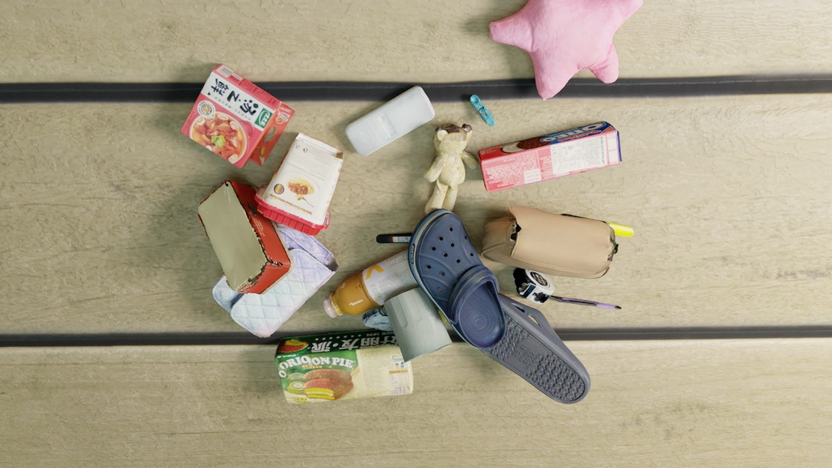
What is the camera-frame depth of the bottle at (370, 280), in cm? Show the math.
Edges: (325, 311), (410, 268)
Real size across the line of sight ~ 16.1 cm
Size in pixels = sqrt((410 - 325)**2 + (311 - 268)**2) = 95 px
Focal length ~ 600 px
Depth = focal length * real size / size in pixels = 600 * 16.1 / 95 = 101.7 cm
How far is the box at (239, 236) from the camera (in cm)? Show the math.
Edges: (218, 187), (267, 289)
Real size across the line of sight ~ 17.3 cm
Size in pixels = sqrt((267 - 218)**2 + (289 - 187)**2) = 113 px
Depth = focal length * real size / size in pixels = 600 * 17.3 / 113 = 91.9 cm
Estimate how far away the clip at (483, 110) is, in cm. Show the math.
Edges: (471, 95), (493, 126)
Real size across the line of sight ~ 5.8 cm
Size in pixels = sqrt((493 - 471)**2 + (126 - 95)**2) = 38 px
Depth = focal length * real size / size in pixels = 600 * 5.8 / 38 = 91.6 cm
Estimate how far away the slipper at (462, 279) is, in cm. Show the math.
Edges: (420, 221), (495, 345)
Real size across the line of sight ~ 22.8 cm
Size in pixels = sqrt((495 - 420)**2 + (345 - 221)**2) = 145 px
Depth = focal length * real size / size in pixels = 600 * 22.8 / 145 = 94.3 cm
